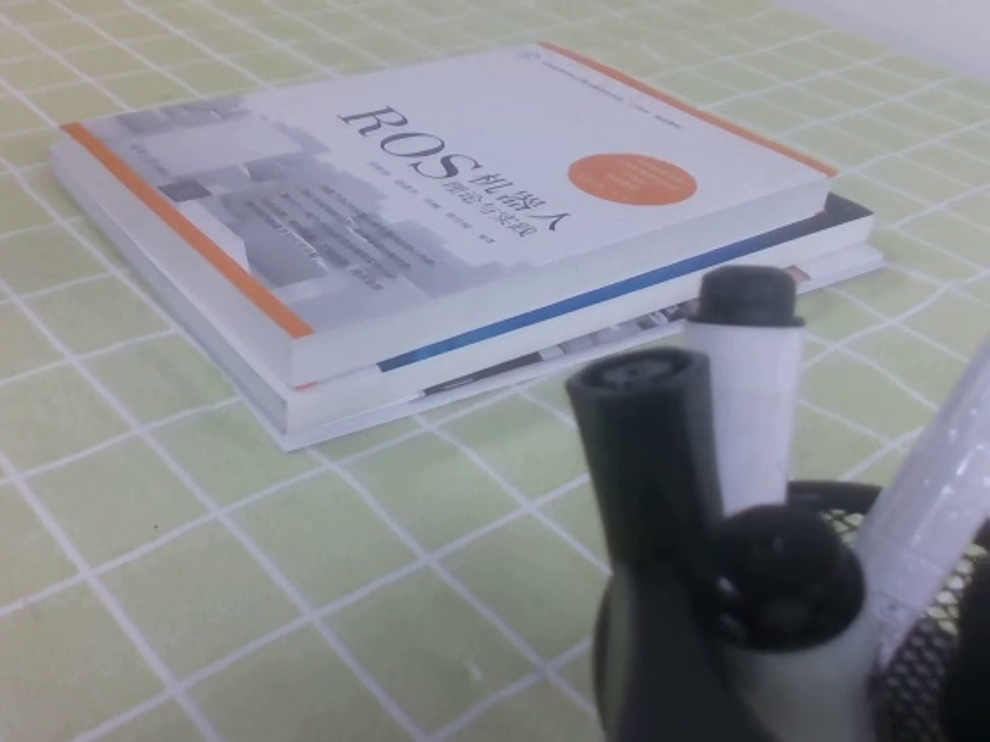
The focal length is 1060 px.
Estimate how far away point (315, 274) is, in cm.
35.1
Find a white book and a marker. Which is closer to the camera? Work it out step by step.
White book: at (348, 223), depth ~ 38.1 cm
Marker: at (925, 518), depth ~ 16.1 cm
Depths: 16.1 < 38.1
Closer: marker
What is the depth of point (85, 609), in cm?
27.7
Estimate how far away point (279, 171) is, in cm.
41.1
